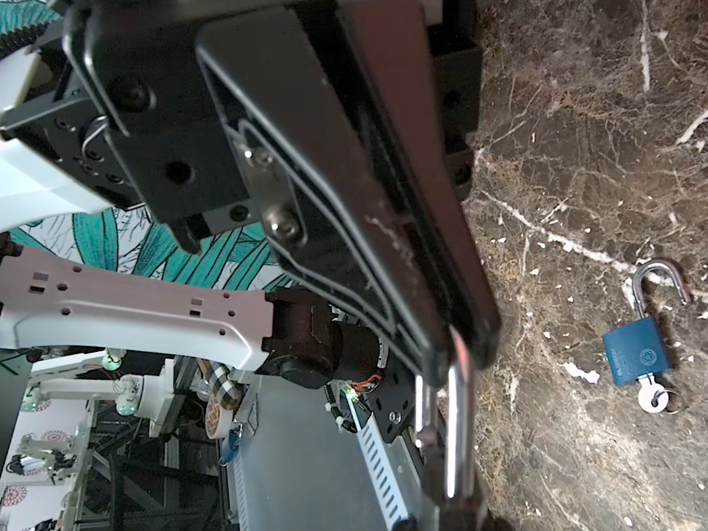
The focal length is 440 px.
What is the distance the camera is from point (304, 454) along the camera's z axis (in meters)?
0.647

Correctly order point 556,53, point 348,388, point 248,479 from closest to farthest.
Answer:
point 556,53
point 348,388
point 248,479

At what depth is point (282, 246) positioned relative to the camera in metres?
0.130

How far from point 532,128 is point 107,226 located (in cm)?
60.3

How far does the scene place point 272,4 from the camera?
10.3cm

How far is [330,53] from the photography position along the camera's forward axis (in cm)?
10.7

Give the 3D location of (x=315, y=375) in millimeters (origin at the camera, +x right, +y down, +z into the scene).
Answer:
(-35, 107, 463)

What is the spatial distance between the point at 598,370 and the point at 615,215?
111 millimetres

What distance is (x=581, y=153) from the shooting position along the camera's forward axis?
347 mm

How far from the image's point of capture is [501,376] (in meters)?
0.366

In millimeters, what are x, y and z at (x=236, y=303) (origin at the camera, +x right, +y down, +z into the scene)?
(-104, 35, 442)

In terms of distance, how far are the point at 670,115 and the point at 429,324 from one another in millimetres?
324

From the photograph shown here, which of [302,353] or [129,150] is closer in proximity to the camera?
[129,150]

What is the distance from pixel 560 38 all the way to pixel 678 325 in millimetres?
284

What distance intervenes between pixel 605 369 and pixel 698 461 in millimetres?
79

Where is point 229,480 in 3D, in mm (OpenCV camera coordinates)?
(-229, 388, 890)

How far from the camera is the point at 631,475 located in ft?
0.826

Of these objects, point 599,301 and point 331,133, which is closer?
point 331,133

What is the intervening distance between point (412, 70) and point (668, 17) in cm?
34.0

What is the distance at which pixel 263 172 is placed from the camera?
120 mm

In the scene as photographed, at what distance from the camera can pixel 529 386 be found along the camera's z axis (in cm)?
33.8

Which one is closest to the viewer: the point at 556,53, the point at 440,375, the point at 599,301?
the point at 440,375

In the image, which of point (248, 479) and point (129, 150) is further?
point (248, 479)
